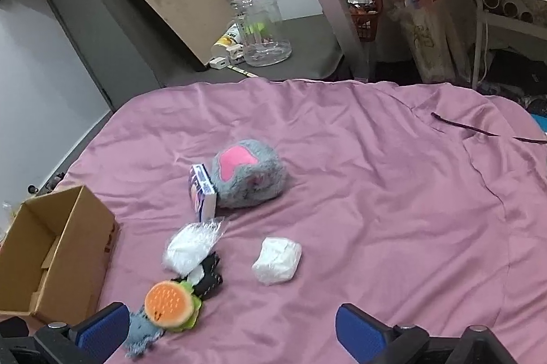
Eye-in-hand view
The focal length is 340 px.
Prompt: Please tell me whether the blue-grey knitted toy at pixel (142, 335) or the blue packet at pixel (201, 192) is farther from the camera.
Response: The blue packet is further away.

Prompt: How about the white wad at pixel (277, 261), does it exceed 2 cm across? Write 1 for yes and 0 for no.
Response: 1

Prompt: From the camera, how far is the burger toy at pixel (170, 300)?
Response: 33.3 cm or so.

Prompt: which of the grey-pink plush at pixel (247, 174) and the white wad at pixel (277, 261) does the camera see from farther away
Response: The grey-pink plush, it's more distant.

